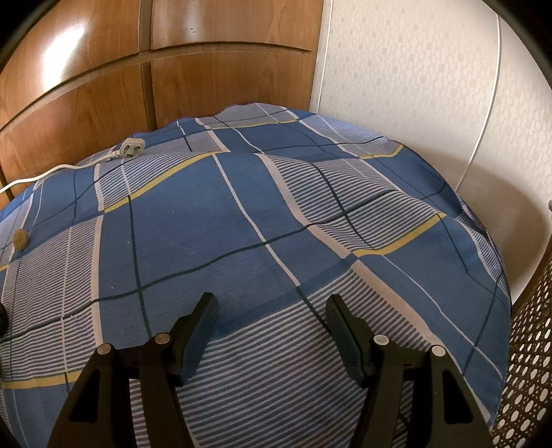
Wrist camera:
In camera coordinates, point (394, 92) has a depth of 11.1 inches.
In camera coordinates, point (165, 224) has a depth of 6.4 inches.
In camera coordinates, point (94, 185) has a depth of 6.8 inches.
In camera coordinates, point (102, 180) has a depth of 6.9 inches.
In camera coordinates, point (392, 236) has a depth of 6.5 inches.
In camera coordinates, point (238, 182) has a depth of 7.2 inches.
